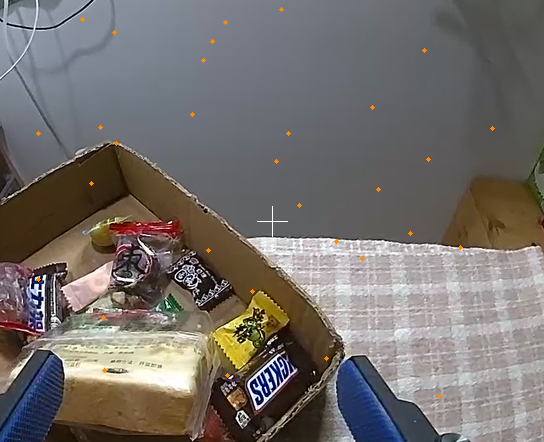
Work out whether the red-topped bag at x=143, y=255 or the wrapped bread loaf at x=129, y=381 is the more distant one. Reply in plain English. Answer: The red-topped bag, by depth.
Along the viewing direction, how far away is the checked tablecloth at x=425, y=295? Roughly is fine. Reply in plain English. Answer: 12 inches from the camera.
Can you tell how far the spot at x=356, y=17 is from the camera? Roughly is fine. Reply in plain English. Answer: Estimated at 21 inches.
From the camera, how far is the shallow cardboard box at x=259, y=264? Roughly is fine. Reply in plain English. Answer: Somewhere near 10 inches.
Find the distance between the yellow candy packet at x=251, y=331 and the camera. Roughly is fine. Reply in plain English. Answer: Somewhere near 10 inches.
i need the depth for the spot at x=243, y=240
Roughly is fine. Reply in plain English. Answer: The spot at x=243, y=240 sits about 10 inches away.
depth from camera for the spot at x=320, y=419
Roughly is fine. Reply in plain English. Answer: 9 inches, roughly.
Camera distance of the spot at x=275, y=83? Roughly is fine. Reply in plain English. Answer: Roughly 25 inches.
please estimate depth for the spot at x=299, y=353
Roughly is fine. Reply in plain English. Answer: 10 inches.
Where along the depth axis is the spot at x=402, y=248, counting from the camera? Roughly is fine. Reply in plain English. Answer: That's 13 inches.
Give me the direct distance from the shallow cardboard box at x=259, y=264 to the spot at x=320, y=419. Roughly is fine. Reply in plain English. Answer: Close to 4 inches.
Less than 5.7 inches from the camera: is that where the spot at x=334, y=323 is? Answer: No.
